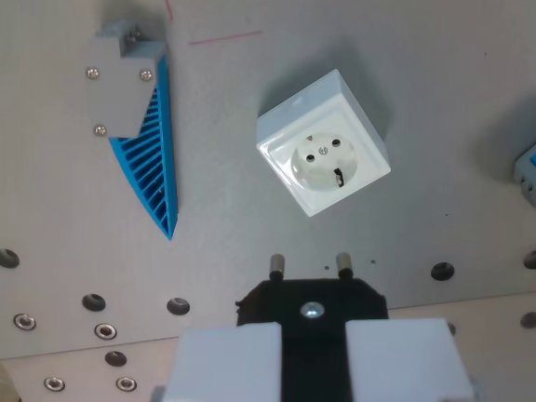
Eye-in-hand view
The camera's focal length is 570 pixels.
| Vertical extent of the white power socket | 0.050 m. |
